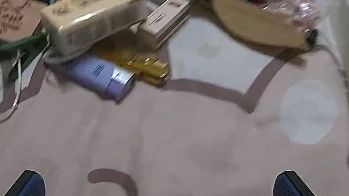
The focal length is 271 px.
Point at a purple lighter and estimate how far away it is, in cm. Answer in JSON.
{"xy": [106, 77], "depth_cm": 18.9}
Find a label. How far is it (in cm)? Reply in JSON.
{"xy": [89, 22], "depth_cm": 18.5}
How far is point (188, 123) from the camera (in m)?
0.17
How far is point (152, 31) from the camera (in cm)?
20.9
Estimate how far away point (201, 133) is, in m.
0.17
